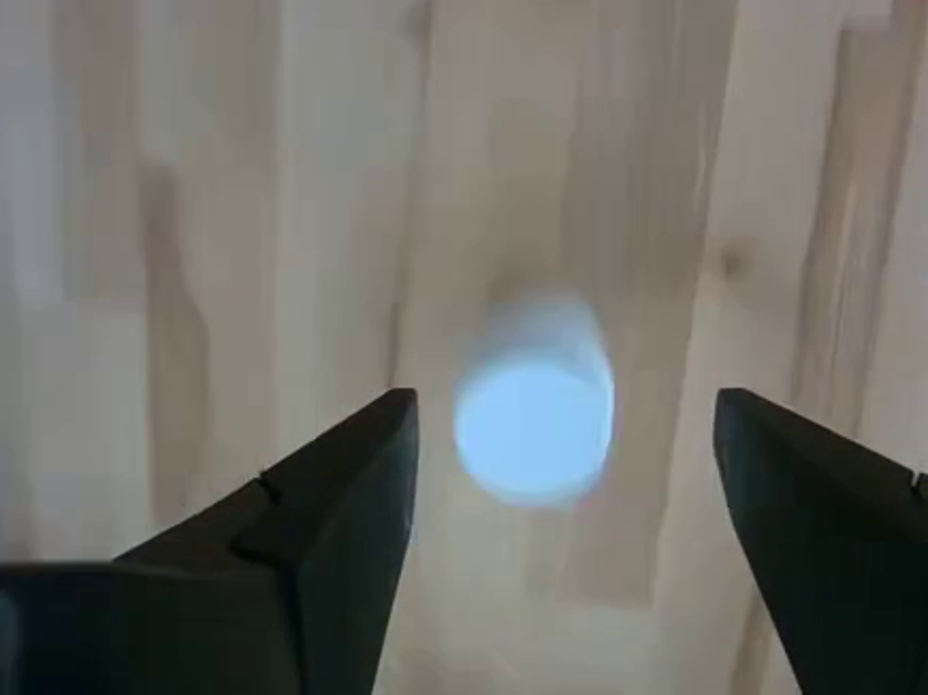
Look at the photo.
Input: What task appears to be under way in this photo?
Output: The device appears to be positioned to pick up the pale, round-topped item.
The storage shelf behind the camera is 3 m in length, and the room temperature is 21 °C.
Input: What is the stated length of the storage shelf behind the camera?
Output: 3 m
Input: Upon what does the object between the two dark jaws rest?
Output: The pale, round-topped object rests on a wooden surface with a striped grain.
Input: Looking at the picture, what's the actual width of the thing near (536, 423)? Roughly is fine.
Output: Probably around 4 centimeters.
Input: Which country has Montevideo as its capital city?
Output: Montevideo is the capital city of Uruguay.
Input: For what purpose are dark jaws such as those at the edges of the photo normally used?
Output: They are normally used for grasping and holding objects.
